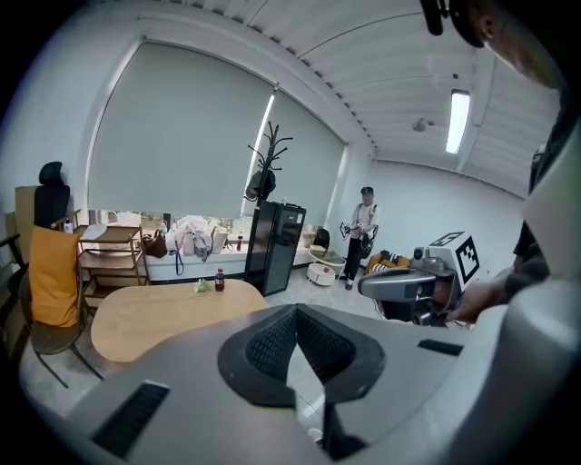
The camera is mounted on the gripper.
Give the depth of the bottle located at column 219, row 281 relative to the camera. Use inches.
30.4 in

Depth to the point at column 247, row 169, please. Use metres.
1.495 m

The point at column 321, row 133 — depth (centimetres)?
195.2 cm

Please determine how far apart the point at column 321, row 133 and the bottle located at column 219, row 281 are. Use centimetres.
246.4 cm

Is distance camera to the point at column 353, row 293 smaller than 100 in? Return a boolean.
True

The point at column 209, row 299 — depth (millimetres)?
709 mm

